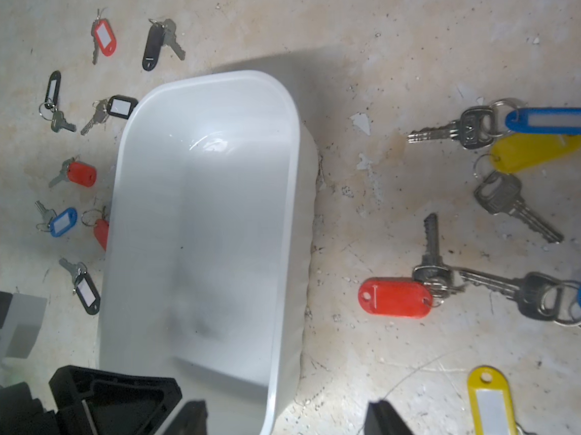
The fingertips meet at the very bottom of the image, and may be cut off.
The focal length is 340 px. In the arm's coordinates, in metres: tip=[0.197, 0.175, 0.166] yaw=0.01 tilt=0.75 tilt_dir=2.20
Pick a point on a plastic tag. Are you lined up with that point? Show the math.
Plastic tag: pixel (396, 298)
Spot straight below the gripper: (382, 335)
Offset right in the image ≈ 0.010 m
Offset up in the image ≈ 0.024 m
Image right, in the arm's axes = (cos(yaw), sin(yaw)) = (cos(0.01), sin(0.01)) = (1.000, 0.010)
Image up, in the arm's axes = (-sin(yaw), cos(yaw)) = (-0.010, 1.000)
Move = offset right × image right + offset up × image up = 0.010 × (1.000, 0.010) + 0.024 × (-0.010, 1.000) = (0.010, 0.024) m
Target = tip + move = (0.197, 0.175) + (0.010, 0.024) = (0.207, 0.199) m
Distance to move = √(0.010² + 0.024²) = 0.026 m
Lined up (within 0.02 m)? 0.026 ≥ 0.02, so no
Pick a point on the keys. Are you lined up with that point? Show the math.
Keys: pixel (517, 206)
Spot straight below the gripper: (382, 335)
Offset right in the image ≈ 0.081 m
Offset up in the image ≈ 0.078 m
Image right, in the arm's axes = (cos(yaw), sin(yaw)) = (cos(0.01), sin(0.01)) = (1.000, 0.010)
Image up, in the arm's axes = (-sin(yaw), cos(yaw)) = (-0.010, 1.000)
Move = offset right × image right + offset up × image up = 0.081 × (1.000, 0.010) + 0.078 × (-0.010, 1.000) = (0.080, 0.079) m
Target = tip + move = (0.197, 0.175) + (0.080, 0.079) = (0.277, 0.254) m
Distance to move = √(0.080² + 0.079²) = 0.112 m
Lined up (within 0.02 m)? 0.112 ≥ 0.02, so no
